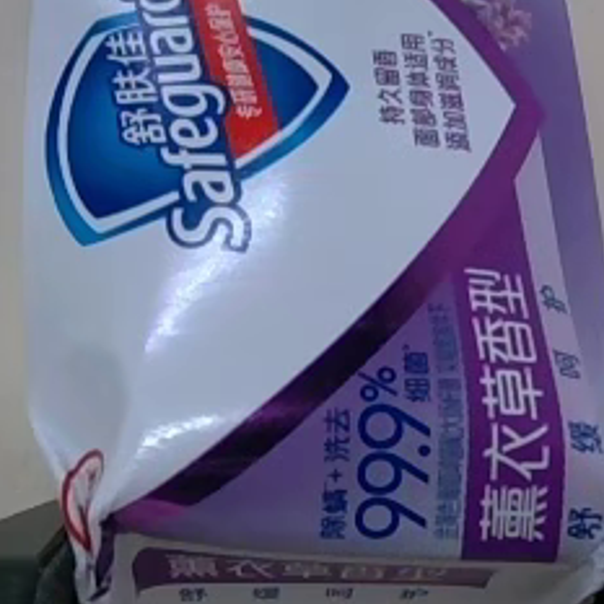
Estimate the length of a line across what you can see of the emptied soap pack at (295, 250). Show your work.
Actual span ≈ 5.1 cm
Edge pixels: (27, 258), (600, 243)
Apparent span = √((600 − 27)² + (258 − 243)²) = 573 px
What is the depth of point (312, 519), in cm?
7.7
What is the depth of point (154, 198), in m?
0.087
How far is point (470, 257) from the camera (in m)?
0.083
